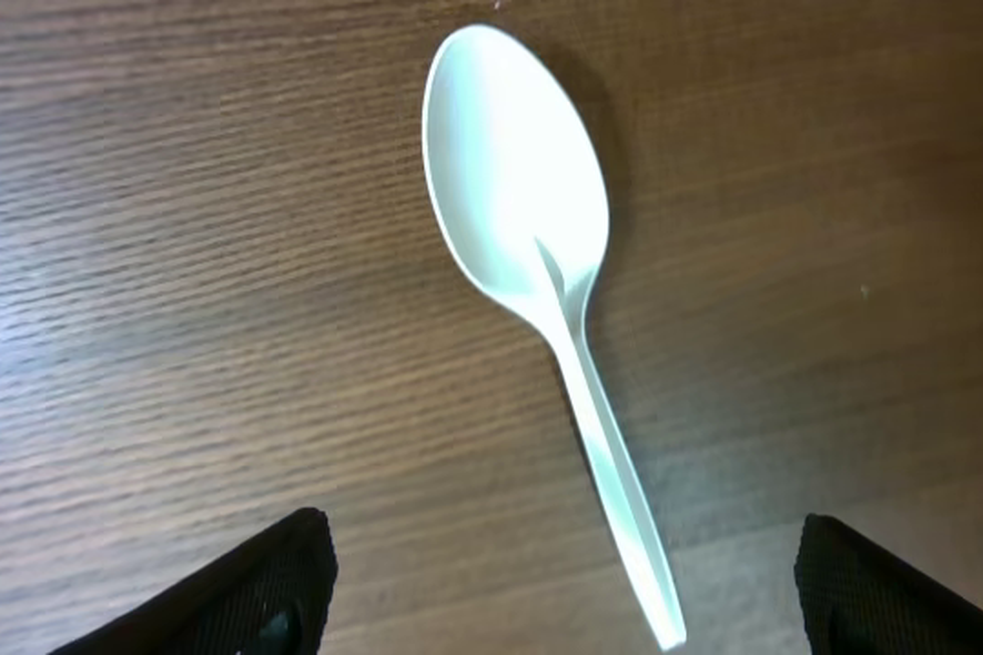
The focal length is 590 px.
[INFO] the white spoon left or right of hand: left
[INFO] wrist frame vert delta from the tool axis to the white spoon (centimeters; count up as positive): +5.0
